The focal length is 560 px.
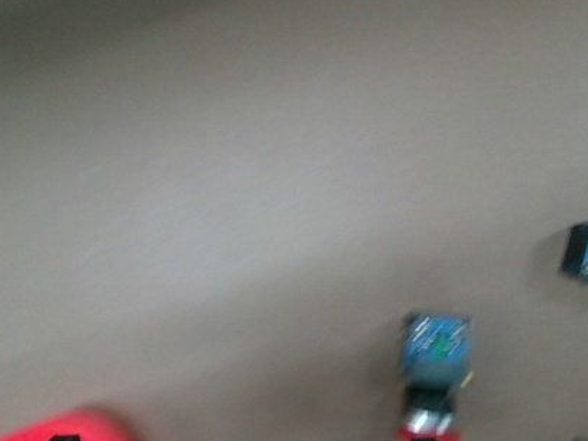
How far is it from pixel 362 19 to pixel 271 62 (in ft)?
0.216

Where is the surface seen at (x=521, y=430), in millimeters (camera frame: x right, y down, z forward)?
(145, 134, 351)

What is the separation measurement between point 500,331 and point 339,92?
0.606 ft

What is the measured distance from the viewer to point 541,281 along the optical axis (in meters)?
0.357

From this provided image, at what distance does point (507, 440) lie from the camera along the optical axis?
0.350 metres

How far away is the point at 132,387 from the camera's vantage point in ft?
1.132

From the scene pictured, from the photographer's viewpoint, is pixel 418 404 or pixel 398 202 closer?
pixel 418 404

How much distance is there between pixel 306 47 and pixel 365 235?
0.127 metres

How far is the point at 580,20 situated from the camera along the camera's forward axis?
0.369 metres

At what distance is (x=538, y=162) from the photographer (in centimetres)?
36.2

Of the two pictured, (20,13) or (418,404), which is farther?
(20,13)

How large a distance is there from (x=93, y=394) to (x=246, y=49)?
0.792 feet

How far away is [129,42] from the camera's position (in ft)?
1.183

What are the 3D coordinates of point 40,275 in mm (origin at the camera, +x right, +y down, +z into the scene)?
(-162, 35, 349)

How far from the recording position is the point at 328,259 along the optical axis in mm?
355

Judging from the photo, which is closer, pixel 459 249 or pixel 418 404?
pixel 418 404

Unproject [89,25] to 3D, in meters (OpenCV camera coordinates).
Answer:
(-0.133, -0.127, 0.360)

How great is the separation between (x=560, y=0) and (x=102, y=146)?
313 millimetres

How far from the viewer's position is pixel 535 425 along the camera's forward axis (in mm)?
351

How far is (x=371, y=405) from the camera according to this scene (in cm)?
34.9

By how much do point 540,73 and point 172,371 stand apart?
305 mm
